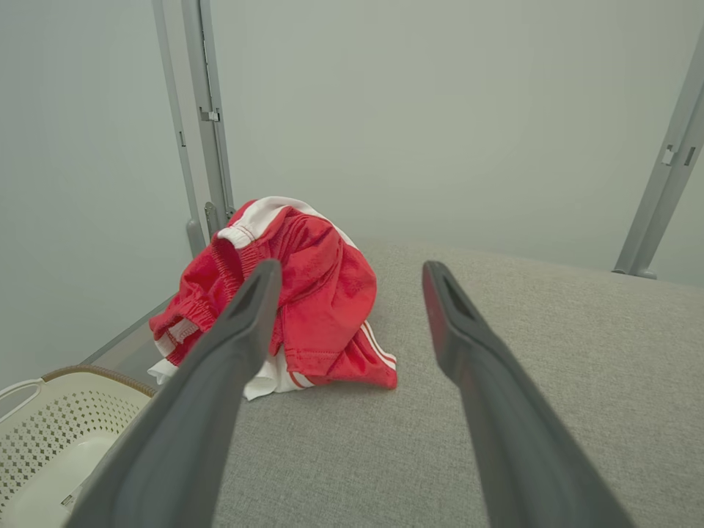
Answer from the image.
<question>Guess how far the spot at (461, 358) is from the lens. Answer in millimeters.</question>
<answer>81 mm</answer>
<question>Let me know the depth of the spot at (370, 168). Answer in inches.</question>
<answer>32.8 in</answer>
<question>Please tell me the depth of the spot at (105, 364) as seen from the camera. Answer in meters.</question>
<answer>0.727 m</answer>
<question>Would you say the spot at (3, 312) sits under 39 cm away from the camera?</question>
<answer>no</answer>
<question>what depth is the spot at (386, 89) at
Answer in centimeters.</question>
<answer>74.4 cm</answer>
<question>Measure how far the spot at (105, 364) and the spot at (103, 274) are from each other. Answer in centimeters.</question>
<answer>19.7 cm</answer>
